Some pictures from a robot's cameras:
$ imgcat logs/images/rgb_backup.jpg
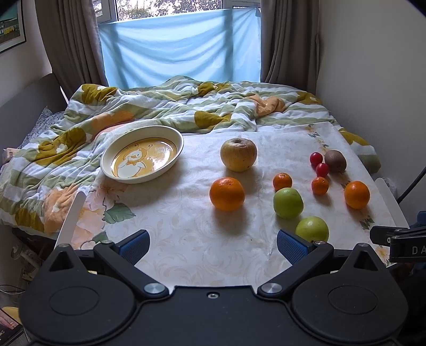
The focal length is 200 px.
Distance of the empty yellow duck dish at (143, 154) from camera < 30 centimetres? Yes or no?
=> No.
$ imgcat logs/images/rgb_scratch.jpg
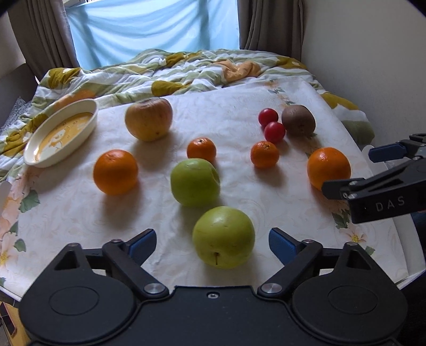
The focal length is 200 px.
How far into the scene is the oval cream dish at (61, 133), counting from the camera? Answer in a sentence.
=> The oval cream dish at (61, 133) lies at roughly 32.0 centimetres from the camera.
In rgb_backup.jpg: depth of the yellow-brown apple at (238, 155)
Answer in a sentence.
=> The distance from the camera to the yellow-brown apple at (238, 155) is 35.2 centimetres.
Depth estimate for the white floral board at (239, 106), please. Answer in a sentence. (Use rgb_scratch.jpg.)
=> The distance from the camera to the white floral board at (239, 106) is 32.1 centimetres.
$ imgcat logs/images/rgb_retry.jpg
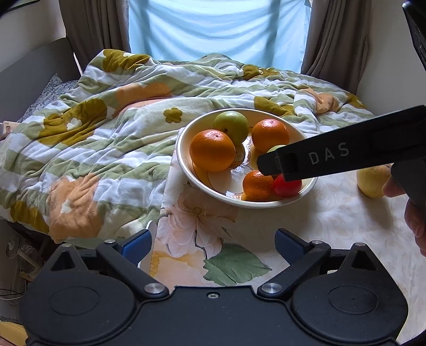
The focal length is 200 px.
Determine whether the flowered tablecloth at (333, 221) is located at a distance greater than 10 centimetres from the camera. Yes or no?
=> Yes.
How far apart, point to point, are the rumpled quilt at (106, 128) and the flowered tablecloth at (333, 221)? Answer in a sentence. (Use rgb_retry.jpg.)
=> The actual distance between the rumpled quilt at (106, 128) and the flowered tablecloth at (333, 221) is close to 75.5 centimetres.
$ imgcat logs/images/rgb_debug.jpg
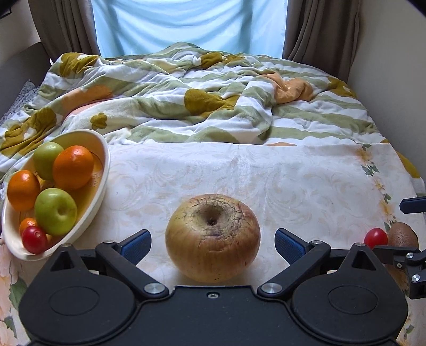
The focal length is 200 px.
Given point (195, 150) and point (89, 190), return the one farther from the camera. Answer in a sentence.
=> Measured from the camera, the farther of point (195, 150) and point (89, 190) is point (195, 150).
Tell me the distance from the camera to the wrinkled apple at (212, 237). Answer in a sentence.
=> The wrinkled apple at (212, 237) is at a depth of 12.2 centimetres.
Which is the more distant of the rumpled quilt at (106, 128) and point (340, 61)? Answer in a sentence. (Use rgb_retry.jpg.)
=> Of the two, the rumpled quilt at (106, 128) and point (340, 61), the farther is point (340, 61).
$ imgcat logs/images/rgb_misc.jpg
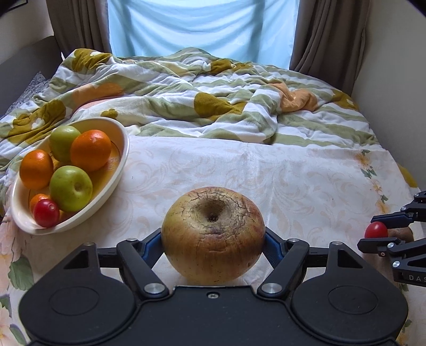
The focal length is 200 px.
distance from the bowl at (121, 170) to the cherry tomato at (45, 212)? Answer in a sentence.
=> From the bowl at (121, 170) to the cherry tomato at (45, 212) it is 9.2 centimetres.
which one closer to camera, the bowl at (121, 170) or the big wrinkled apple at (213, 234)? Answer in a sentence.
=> In the depth comparison of the bowl at (121, 170) and the big wrinkled apple at (213, 234), the closer one is the big wrinkled apple.
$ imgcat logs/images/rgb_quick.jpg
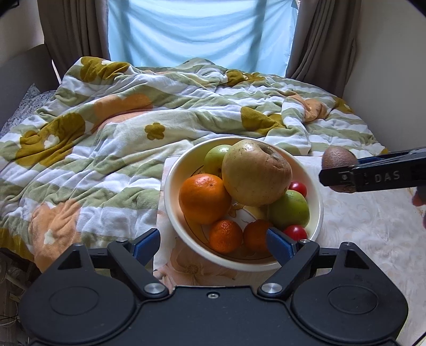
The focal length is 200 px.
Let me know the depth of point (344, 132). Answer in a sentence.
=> Relative to the camera, point (344, 132) sits at a depth of 72.6 centimetres.
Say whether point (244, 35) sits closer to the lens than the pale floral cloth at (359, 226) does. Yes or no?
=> No.
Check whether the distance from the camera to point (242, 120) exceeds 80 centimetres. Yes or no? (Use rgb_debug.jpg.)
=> No.
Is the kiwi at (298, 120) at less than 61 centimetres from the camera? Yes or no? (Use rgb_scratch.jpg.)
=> Yes.
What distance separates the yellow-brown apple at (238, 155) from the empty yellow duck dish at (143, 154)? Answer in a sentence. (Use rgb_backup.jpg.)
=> The Euclidean distance from the yellow-brown apple at (238, 155) to the empty yellow duck dish at (143, 154) measures 22.5 centimetres.
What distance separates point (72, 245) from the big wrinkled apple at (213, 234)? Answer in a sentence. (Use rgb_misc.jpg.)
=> Point (72, 245) and the big wrinkled apple at (213, 234) are 16.4 centimetres apart.
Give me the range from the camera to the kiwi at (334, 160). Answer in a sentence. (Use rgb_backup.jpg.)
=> From the lens, the kiwi at (334, 160) is about 36.0 centimetres away.
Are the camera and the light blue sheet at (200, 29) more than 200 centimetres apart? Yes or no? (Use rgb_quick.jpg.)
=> No.
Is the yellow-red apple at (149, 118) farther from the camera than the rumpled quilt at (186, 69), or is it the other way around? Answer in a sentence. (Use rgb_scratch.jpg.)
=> Comparing how far the yellow-red apple at (149, 118) and the rumpled quilt at (186, 69) are from the camera, the farther is the rumpled quilt.
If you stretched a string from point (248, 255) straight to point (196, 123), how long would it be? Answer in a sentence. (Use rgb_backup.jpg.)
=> The actual distance between point (248, 255) and point (196, 123) is close to 67.6 centimetres.
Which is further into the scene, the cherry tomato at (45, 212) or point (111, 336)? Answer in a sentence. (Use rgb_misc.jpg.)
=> Of the cherry tomato at (45, 212) and point (111, 336), the camera is farther from the cherry tomato at (45, 212).
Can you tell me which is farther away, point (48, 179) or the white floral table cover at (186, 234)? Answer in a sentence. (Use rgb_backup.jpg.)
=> Looking at point (48, 179) and the white floral table cover at (186, 234), the one further back is point (48, 179).
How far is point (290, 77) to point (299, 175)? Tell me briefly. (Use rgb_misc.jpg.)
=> Going straight from point (290, 77) to point (299, 175) covers 88.8 centimetres.
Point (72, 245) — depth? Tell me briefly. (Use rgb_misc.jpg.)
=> Point (72, 245) sits 16.6 centimetres from the camera.
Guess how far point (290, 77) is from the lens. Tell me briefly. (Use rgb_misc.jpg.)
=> Looking through the camera, point (290, 77) is about 86.6 centimetres away.
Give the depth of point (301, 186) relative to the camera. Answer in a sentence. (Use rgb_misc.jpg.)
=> By my estimate, point (301, 186) is 22.4 centimetres from the camera.
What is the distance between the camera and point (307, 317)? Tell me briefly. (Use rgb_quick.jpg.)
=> The picture puts point (307, 317) at a depth of 4.4 centimetres.
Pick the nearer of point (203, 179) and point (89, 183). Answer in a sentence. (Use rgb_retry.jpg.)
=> Of point (89, 183) and point (203, 179), the one nearer the lens is point (203, 179).
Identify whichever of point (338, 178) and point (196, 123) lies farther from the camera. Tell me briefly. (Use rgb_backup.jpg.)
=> For point (338, 178) versus point (196, 123), the deeper object is point (196, 123).
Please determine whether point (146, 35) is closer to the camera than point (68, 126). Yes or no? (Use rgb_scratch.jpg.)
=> No.
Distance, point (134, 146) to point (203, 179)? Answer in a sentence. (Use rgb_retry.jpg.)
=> In the real scene, point (134, 146) and point (203, 179) are separated by 41.4 centimetres, point to point.
